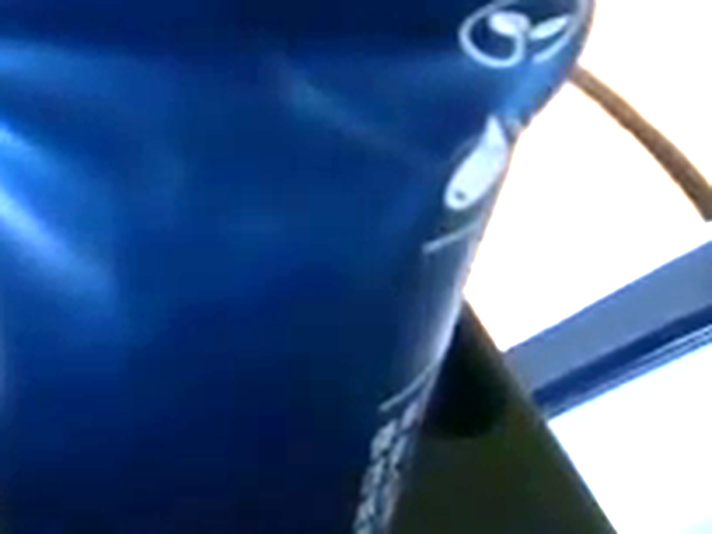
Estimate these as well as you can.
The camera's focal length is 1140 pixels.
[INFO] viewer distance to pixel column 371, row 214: 54 millimetres
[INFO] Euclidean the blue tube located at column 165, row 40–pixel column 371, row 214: 13 millimetres
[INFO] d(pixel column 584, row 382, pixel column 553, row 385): 5 millimetres
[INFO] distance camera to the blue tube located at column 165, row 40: 48 millimetres
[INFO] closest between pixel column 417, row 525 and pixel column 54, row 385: Pixel column 54, row 385
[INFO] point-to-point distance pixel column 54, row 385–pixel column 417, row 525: 32 millimetres
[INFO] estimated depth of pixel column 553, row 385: 180 millimetres
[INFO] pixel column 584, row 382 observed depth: 177 millimetres
